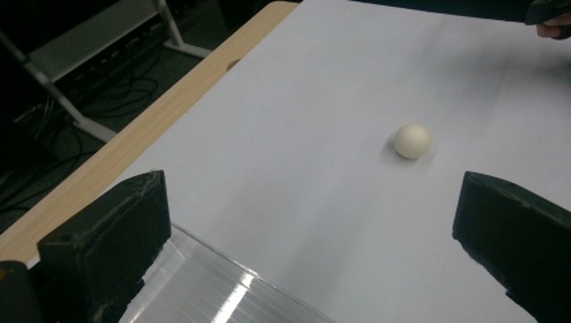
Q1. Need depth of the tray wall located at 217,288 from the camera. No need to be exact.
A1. 29 cm.

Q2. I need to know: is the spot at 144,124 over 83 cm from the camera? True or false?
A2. False.

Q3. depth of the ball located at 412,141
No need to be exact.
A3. 33 cm.

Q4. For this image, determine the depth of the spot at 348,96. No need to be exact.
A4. 44 cm.

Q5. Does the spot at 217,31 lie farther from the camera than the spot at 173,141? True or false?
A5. True.

